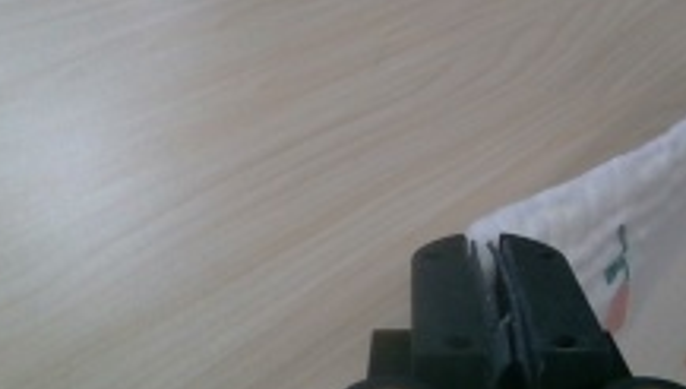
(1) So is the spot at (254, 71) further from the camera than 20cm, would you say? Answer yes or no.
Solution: Yes
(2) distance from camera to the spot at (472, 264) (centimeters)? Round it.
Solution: 10cm
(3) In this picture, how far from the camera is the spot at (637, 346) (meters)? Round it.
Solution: 0.25m
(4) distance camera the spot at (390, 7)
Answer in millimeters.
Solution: 465mm
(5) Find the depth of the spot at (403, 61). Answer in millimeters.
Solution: 413mm
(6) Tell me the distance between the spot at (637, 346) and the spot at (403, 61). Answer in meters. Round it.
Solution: 0.22m
